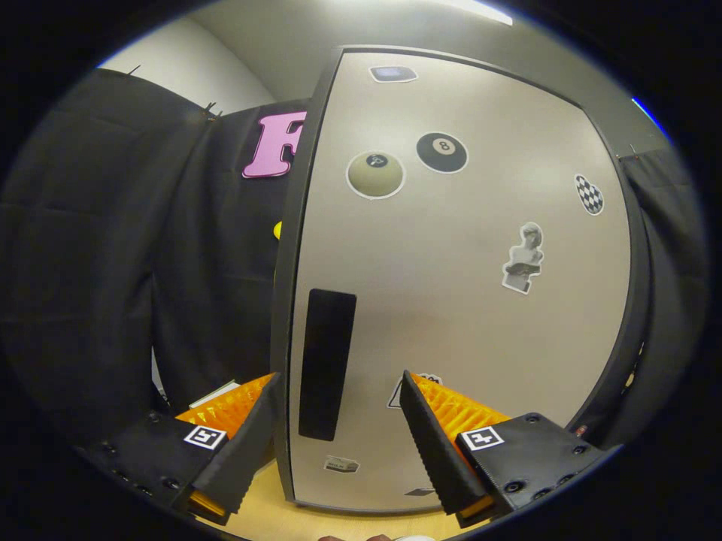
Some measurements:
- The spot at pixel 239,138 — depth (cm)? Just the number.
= 75.1
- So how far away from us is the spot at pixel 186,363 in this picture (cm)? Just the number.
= 66.1
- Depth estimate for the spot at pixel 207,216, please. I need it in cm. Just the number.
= 71.8
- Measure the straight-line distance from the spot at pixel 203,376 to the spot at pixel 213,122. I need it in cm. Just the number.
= 128.0
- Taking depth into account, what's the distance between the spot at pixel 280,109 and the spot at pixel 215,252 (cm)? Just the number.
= 73.2
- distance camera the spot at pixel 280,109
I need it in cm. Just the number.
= 75.0
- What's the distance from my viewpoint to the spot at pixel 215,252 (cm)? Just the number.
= 70.5
